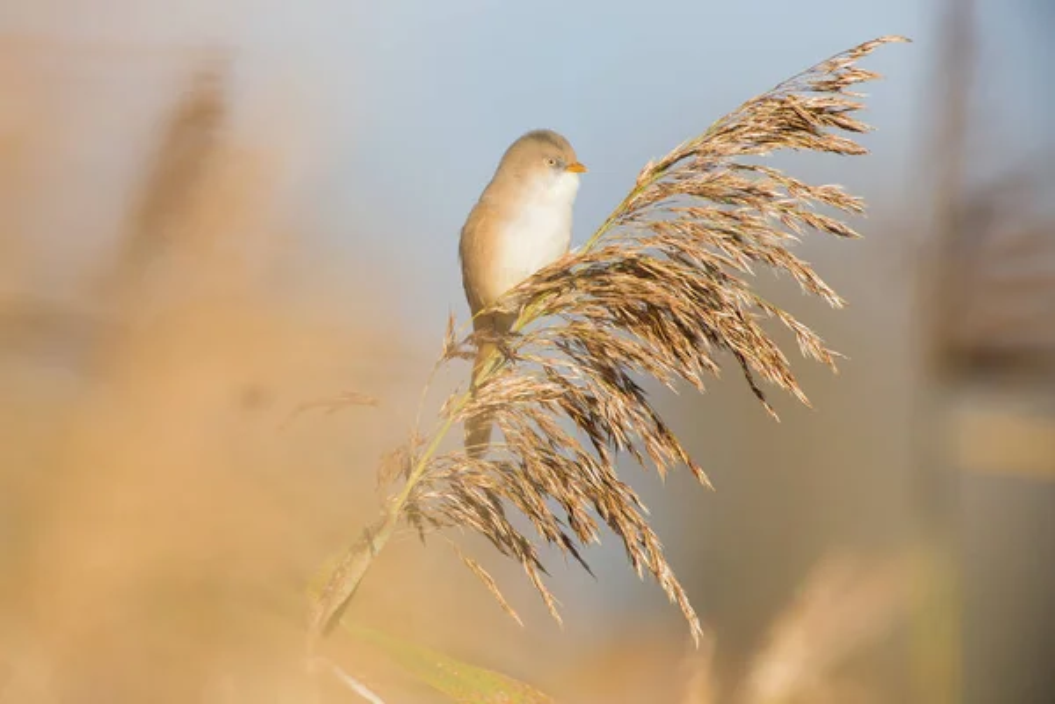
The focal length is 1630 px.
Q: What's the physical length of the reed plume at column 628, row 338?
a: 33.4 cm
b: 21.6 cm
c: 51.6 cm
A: a
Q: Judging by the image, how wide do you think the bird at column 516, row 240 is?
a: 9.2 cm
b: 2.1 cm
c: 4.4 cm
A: c
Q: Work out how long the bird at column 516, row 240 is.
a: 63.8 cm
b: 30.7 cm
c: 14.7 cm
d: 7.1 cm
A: c
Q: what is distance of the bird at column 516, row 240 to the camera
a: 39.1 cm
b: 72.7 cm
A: b
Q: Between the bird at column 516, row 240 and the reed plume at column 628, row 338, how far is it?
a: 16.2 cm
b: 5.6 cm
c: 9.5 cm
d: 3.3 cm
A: c
